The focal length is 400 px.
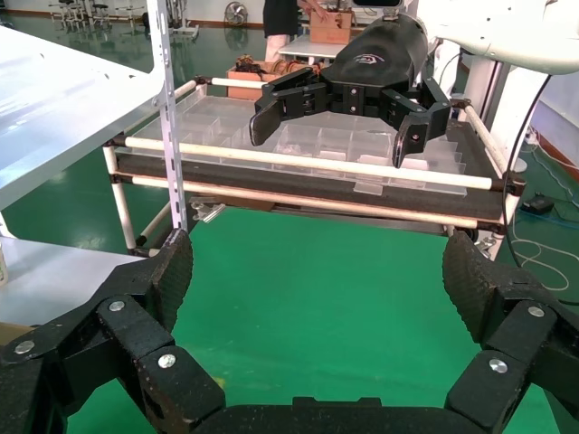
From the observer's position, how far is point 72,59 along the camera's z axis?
2.114 ft

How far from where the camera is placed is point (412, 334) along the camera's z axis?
23.48 inches

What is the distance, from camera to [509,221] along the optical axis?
92.1 centimetres

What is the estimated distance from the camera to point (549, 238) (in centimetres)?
214.5

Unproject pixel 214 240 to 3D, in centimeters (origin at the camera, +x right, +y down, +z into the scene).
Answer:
(-14.3, 4.5, 76.0)

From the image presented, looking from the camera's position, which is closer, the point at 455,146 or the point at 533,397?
the point at 533,397

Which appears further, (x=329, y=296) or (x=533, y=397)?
(x=329, y=296)

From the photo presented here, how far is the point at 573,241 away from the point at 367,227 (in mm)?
1927

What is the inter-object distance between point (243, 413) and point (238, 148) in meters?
0.99

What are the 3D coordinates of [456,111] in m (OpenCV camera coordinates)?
(0.608, -0.384, 1.420)

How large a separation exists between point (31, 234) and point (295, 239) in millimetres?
1935

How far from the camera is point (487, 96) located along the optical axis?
1741 millimetres

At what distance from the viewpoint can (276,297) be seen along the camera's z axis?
2.125 ft

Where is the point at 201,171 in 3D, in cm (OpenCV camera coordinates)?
(-23.9, -12.3, 107.5)

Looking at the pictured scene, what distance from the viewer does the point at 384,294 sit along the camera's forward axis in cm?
66.6

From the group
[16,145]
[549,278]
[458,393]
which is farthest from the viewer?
[549,278]

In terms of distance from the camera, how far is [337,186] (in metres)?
1.02

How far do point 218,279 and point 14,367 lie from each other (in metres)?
0.59

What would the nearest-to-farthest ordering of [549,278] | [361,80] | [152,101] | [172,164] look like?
[361,80] → [152,101] → [172,164] → [549,278]

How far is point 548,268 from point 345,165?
5.126ft

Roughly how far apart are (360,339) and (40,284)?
658 mm

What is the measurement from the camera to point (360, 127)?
1.28m

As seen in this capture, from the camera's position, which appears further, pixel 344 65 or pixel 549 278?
pixel 549 278
